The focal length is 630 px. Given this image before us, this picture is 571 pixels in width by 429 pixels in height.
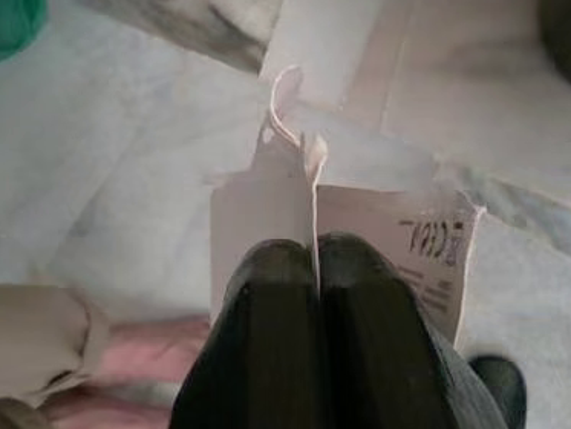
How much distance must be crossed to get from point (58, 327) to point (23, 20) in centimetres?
50.1

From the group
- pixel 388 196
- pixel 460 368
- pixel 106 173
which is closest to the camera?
pixel 460 368

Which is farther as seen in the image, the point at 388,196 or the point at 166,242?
the point at 166,242

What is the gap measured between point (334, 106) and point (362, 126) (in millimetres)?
41

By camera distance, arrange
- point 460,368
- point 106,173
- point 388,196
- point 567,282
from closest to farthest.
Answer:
point 460,368 → point 388,196 → point 567,282 → point 106,173

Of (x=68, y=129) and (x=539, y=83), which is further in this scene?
(x=68, y=129)

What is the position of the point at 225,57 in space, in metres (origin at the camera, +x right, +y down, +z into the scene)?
(-0.075, -0.195, 0.767)

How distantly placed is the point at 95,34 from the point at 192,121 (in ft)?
0.643

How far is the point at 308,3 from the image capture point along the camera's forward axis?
2.459ft

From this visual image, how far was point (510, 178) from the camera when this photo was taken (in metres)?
0.679

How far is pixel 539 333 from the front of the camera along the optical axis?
65.1cm

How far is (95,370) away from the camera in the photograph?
60.2 cm

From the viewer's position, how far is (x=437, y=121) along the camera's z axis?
0.703 metres

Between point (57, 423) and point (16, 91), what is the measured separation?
0.463 meters

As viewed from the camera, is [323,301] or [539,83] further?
[539,83]

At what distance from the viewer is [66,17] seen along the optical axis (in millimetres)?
842

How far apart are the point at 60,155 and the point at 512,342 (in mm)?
603

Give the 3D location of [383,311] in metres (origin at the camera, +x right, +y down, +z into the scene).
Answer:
(0.011, 0.011, 0.069)

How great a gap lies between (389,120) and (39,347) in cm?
44.2

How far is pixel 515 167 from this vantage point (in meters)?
0.679

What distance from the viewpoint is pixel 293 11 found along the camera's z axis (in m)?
0.752

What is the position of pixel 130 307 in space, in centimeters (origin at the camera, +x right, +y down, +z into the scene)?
(-19.3, 11.6, 76.6)

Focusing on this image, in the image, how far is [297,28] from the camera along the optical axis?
0.749 meters
